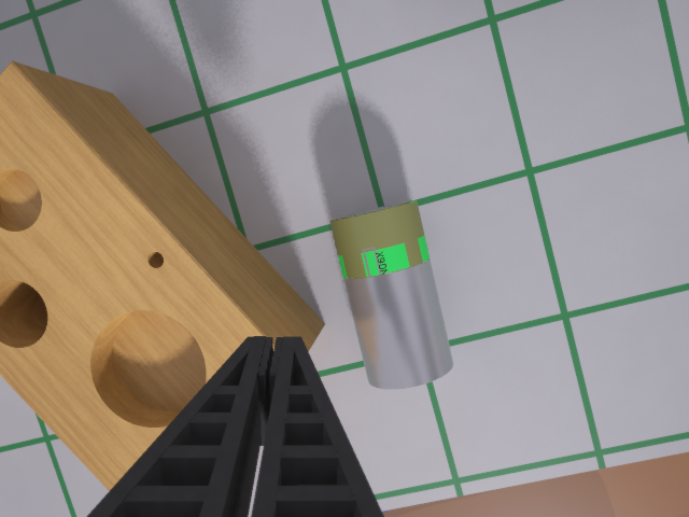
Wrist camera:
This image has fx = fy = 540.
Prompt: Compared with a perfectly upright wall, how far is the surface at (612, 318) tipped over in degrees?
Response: roughly 90°

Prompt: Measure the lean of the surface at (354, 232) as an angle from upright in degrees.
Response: roughly 66°

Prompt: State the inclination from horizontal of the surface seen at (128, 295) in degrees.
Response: roughly 0°

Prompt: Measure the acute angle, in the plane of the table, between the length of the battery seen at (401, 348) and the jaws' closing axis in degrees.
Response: roughly 75°

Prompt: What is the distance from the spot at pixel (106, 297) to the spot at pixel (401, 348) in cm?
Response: roughly 8 centimeters

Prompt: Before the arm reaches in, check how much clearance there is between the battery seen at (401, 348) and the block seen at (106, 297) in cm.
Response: roughly 1 centimeter

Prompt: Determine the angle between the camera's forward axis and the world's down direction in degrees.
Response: roughly 10°

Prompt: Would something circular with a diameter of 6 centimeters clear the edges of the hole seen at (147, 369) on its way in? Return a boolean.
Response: false

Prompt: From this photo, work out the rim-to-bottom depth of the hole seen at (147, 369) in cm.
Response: roughly 1 centimeter

